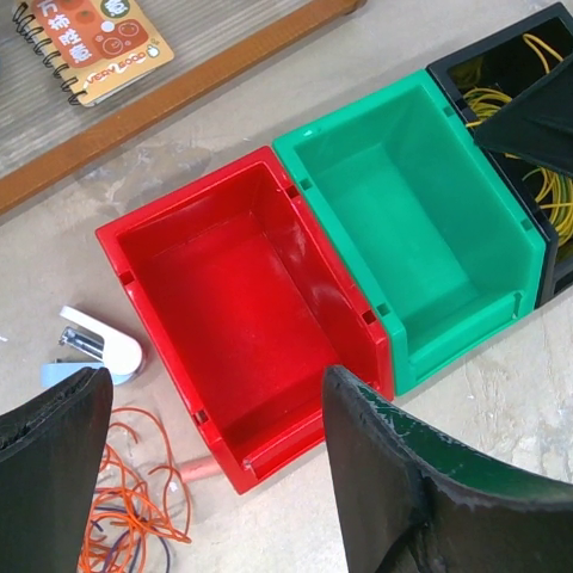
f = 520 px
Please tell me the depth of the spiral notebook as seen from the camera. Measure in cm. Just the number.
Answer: 37.9
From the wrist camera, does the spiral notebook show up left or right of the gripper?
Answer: left
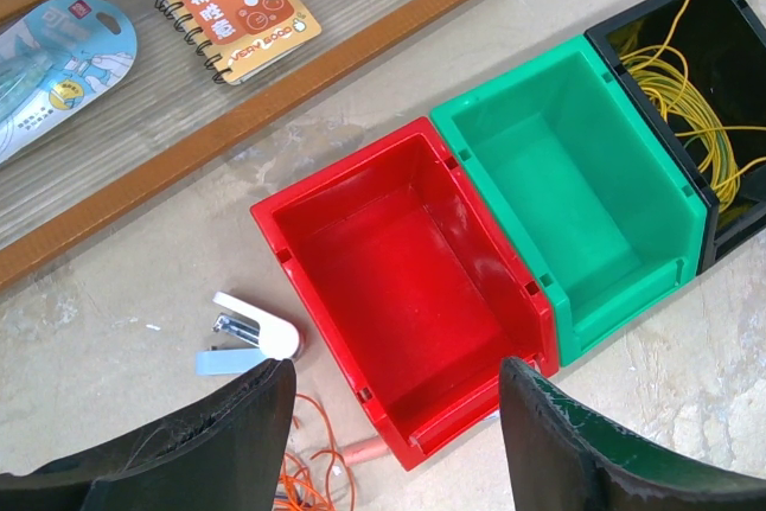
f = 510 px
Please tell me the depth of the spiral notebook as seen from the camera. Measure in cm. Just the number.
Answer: 35.9
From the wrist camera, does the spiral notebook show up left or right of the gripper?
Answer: left
